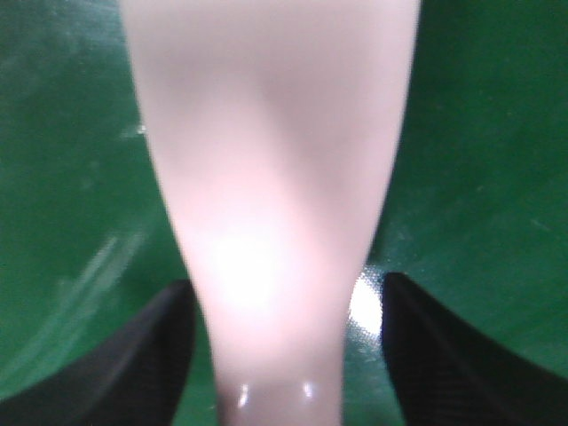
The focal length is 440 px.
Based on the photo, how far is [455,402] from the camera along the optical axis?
3.02 inches

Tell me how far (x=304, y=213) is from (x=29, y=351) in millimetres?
127

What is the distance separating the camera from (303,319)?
0.318ft

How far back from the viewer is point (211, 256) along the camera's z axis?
0.308 feet

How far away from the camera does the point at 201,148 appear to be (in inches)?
3.36

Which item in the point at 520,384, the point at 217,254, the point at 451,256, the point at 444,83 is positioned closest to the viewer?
the point at 520,384

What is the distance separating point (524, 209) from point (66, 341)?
15.7 centimetres

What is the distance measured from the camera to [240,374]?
0.333 ft

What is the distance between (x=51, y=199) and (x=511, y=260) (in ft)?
0.47

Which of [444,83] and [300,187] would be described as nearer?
[300,187]

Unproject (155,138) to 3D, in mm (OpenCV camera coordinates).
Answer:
(-27, -12, 91)

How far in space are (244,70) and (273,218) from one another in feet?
0.10

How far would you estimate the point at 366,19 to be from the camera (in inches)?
3.00

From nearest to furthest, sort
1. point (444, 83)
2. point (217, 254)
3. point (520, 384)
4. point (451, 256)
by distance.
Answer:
1. point (520, 384)
2. point (217, 254)
3. point (444, 83)
4. point (451, 256)

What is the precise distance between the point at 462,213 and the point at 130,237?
0.10 meters

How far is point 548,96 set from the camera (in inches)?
4.66

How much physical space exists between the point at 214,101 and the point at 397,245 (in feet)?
0.26

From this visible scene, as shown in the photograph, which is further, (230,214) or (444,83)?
(444,83)

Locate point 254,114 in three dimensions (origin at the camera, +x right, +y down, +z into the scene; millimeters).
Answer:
(-6, -15, 81)

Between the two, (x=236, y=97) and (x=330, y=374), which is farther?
(x=330, y=374)

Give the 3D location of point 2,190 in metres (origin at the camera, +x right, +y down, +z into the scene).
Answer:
(-0.082, -0.002, 0.128)

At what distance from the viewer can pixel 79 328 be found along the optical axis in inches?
5.99

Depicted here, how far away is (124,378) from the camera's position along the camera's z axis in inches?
2.94
